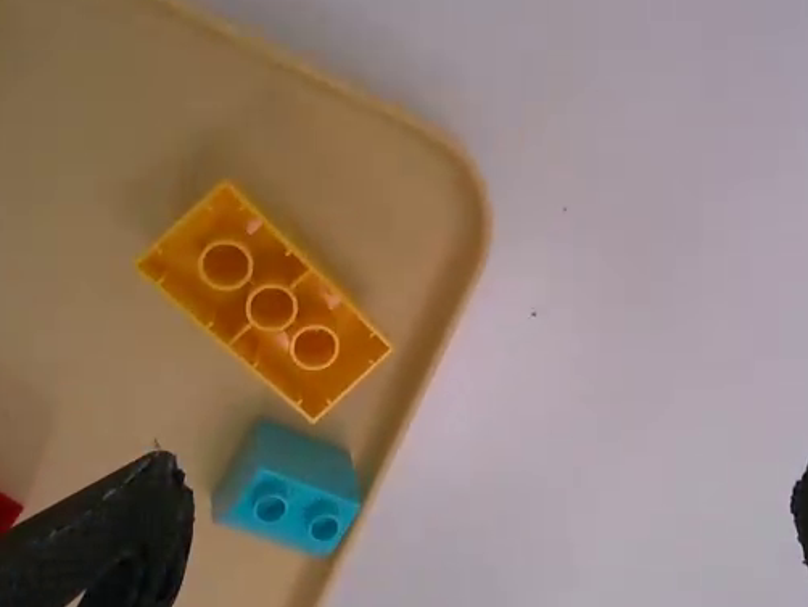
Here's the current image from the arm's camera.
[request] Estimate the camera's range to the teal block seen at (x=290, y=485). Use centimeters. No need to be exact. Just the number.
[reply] 17
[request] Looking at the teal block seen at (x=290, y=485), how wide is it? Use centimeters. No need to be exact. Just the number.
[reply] 4
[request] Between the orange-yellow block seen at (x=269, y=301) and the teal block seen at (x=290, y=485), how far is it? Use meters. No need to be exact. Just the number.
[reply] 0.05
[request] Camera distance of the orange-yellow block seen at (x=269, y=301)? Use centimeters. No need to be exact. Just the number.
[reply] 17
